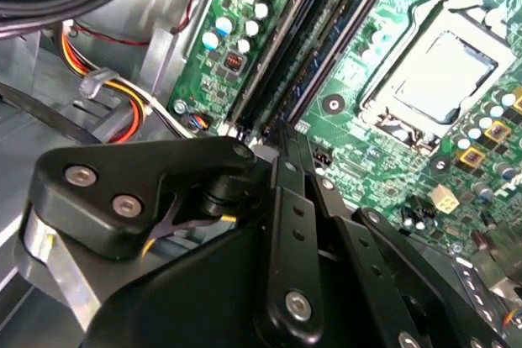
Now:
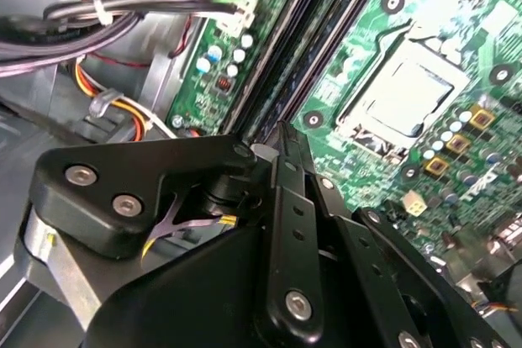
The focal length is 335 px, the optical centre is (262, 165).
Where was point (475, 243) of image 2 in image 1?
[509, 243]
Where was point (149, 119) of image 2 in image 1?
[148, 103]
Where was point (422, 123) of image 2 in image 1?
[458, 108]
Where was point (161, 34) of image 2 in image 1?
[162, 7]
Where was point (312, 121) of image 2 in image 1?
[332, 106]
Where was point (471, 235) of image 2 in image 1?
[504, 235]
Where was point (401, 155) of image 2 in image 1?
[431, 144]
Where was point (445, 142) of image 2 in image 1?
[483, 130]
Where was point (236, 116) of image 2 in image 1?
[247, 100]
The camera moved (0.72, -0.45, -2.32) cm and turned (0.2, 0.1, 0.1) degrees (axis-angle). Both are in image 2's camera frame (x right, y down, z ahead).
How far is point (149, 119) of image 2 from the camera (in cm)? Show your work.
In image 1: (148, 103)
Lens distortion: small
Corrected for the turn = (148, 103) rotated by (-0.2, -0.1, -0.1) degrees = (147, 104)
Disparity in y = 104 − 119 = -15 px
Pixels from centre = 104 − 165 = -61 px
Depth = (focal length × move down − pixels from centre × move ahead) ÷ disparity = (335 × (-0.45) − (-61) × (-2.32)) ÷ (-15) = (-150.75 − 141.52) ÷ (-15) = -292.27 ÷ (-15) = 19.5 cm
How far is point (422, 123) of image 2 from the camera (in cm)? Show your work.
In image 1: (458, 108)
Lens distortion: small
Corrected for the turn = (458, 108) rotated by (-0.2, -0.1, -0.1) degrees = (457, 109)
Disparity in x = 457 − 422 = 35 px
Pixels from centre = 457 − 262 = 195 px
Depth = (focal length × move right − pixels from centre × move ahead) ÷ disparity = (335 × 0.72 − 195 × (-2.32)) ÷ 35 = (241.2 − (-452.4)) ÷ 35 = 693.6 ÷ 35 = 19.8 cm
